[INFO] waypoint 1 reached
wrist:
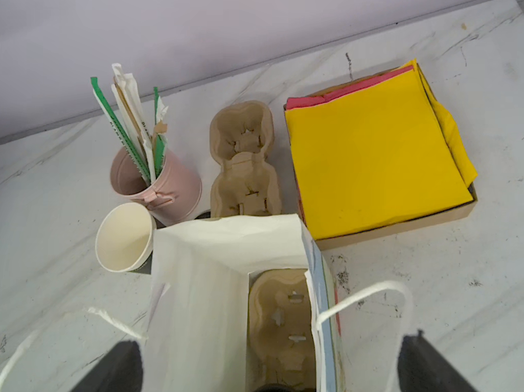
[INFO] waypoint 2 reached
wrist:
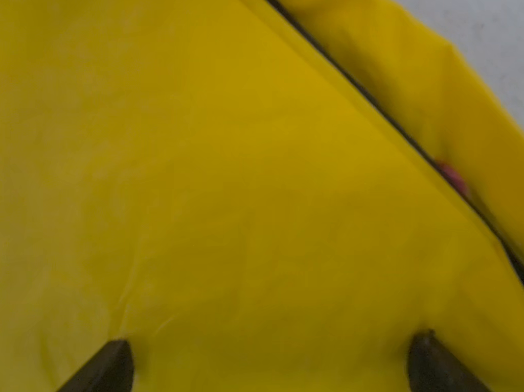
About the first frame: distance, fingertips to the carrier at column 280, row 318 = 383 mm.
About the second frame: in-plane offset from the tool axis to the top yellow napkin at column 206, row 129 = Left by 14 mm, up by 55 mm.
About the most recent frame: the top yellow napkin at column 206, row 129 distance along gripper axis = 18 mm.
